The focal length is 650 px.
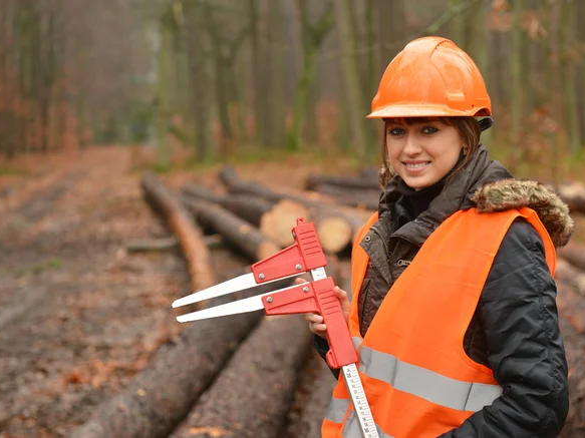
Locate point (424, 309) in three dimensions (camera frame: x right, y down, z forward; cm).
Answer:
(39, 26, 189)

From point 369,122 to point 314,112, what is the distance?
11236 mm

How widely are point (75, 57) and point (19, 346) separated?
39.6m

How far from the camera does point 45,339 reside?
21.8 ft

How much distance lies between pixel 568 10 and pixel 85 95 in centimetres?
3875

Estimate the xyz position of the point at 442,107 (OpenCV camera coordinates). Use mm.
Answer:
(455, -339, 1971)

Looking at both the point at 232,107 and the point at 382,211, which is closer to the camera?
the point at 382,211

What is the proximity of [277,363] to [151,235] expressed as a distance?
7.71 metres

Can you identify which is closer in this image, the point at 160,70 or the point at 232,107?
the point at 160,70

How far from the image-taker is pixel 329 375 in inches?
195

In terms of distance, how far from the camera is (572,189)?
34.0ft

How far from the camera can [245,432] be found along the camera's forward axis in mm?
4106

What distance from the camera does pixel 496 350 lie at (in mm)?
1759

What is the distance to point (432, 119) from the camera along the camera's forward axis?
6.64 feet

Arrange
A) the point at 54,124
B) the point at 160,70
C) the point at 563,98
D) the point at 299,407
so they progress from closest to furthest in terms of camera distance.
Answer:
the point at 299,407 < the point at 563,98 < the point at 160,70 < the point at 54,124

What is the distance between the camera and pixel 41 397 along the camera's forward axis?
520 cm

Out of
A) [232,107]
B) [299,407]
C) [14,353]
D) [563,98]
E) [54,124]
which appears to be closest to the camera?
[299,407]

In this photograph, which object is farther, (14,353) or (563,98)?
(563,98)

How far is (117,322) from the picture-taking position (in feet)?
23.4

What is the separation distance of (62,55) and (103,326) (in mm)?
37579

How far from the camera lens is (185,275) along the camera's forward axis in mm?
9089

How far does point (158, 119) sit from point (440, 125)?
20.6 meters

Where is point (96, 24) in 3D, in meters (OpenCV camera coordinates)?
(-12.63, -12.57, 41.87)
